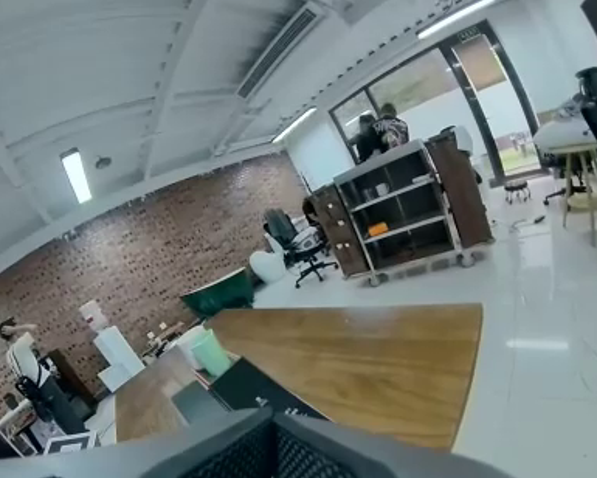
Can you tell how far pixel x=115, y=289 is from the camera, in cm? approximately 276 cm
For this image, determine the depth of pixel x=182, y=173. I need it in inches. approximately 152 in
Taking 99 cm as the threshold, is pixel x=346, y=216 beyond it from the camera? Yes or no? yes
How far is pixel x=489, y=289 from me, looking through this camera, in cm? approximately 132 cm
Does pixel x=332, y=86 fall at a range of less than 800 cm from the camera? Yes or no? yes
